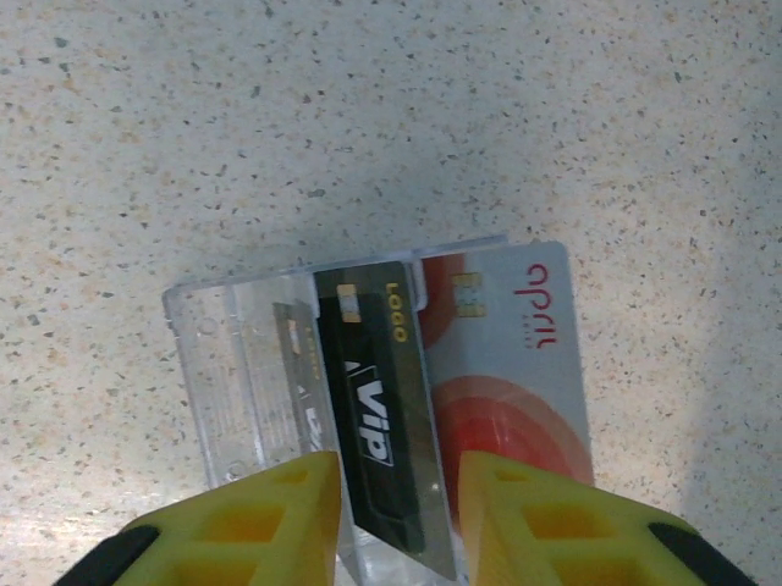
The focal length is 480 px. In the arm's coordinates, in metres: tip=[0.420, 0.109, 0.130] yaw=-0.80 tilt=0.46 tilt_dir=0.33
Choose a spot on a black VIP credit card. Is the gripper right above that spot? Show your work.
Black VIP credit card: pixel (373, 391)
Where the gripper would land: (367, 413)
Gap right in the image: about 0.001 m
Gap up in the image: about 0.007 m
Image right, in the arm's axes = (cos(yaw), sin(yaw)) = (cos(-0.80), sin(-0.80)) = (0.697, -0.717)
Image up, in the arm's axes = (-sin(yaw), cos(yaw)) = (0.717, 0.697)
Move = gap right * image right + gap up * image up = 0.001 * (0.697, -0.717) + 0.007 * (0.717, 0.697) = (0.006, 0.004) m
New position = tip + move = (0.420, 0.109) + (0.006, 0.004) = (0.426, 0.113) m
Distance to move = sqrt(0.006^2 + 0.004^2) = 0.007 m
Lined up (within 0.02 m)? 0.007 < 0.02, so yes
